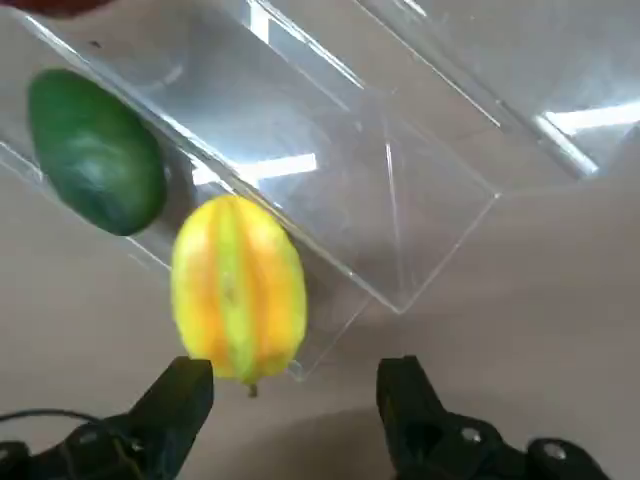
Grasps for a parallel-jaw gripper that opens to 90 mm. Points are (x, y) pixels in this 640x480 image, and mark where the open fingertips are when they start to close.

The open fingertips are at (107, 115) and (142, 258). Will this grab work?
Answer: No

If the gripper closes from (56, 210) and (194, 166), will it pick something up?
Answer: Yes

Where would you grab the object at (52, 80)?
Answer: [[27, 158], [183, 117]]

